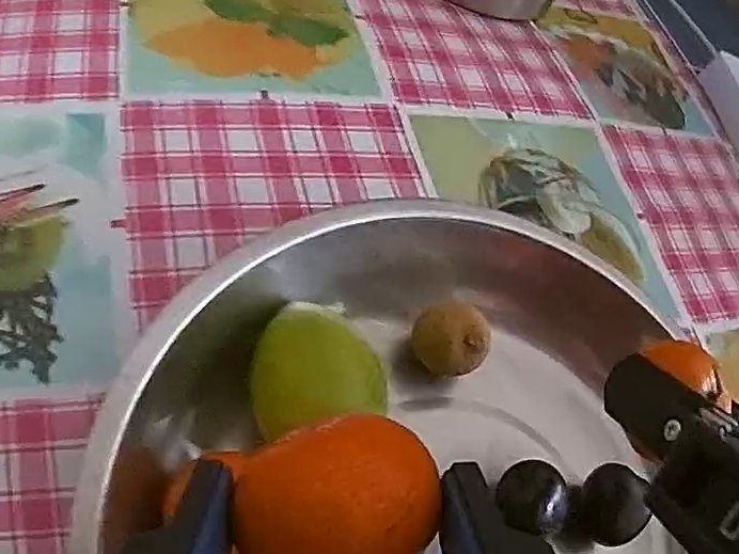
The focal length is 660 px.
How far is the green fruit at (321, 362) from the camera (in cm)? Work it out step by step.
True span ~ 3.7 cm
Edges: (249, 380), (372, 350)
Apparent span = sqrt((372 - 249)**2 + (380 - 350)**2) = 127 px
Distance = focal length * true span / apparent span = 660 * 3.7 / 127 = 19.2 cm
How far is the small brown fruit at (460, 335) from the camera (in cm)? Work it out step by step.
True span ~ 2.6 cm
Edges: (414, 351), (488, 327)
Apparent span = sqrt((488 - 414)**2 + (351 - 327)**2) = 78 px
Distance = focal length * true span / apparent span = 660 * 2.6 / 78 = 22.0 cm
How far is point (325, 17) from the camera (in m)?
0.308
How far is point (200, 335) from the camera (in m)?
0.184
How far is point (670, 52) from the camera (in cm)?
41.0
